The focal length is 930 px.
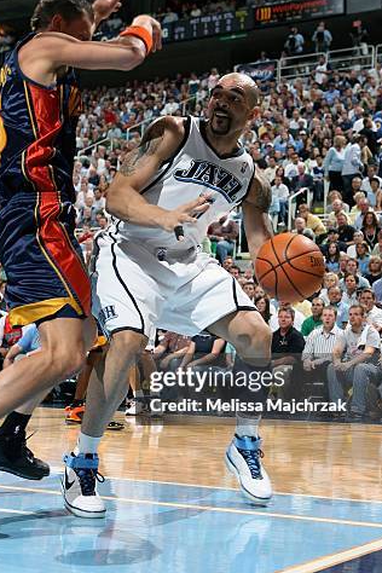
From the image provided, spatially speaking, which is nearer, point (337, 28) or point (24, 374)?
point (24, 374)

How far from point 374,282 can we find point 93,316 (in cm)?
719

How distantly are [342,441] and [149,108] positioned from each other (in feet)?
56.3

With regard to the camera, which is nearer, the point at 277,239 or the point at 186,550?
the point at 186,550

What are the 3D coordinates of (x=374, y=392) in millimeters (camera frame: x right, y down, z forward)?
(1826, 1054, 9304)

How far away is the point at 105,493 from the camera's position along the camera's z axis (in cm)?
461

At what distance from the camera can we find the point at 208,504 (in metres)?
4.35

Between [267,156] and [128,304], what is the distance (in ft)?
39.8

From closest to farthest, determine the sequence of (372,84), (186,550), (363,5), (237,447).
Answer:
(186,550) → (237,447) → (372,84) → (363,5)

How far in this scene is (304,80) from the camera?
67.5 feet

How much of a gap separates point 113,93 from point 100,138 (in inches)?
231

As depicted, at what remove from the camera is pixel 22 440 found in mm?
4197

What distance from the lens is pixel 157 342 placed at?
10.8m

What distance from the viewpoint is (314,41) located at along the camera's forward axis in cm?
2560

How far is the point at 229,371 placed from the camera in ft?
31.4

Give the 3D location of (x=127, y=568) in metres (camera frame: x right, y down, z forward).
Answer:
(-0.20, 0.91, 3.02)

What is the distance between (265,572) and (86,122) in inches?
882

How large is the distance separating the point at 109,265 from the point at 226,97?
96cm

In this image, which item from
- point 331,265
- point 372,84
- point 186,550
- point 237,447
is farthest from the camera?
point 372,84

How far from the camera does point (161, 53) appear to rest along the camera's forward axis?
99.9ft

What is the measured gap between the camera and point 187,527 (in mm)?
3761

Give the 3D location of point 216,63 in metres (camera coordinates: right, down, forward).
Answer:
(0.84, -7.17, 29.79)
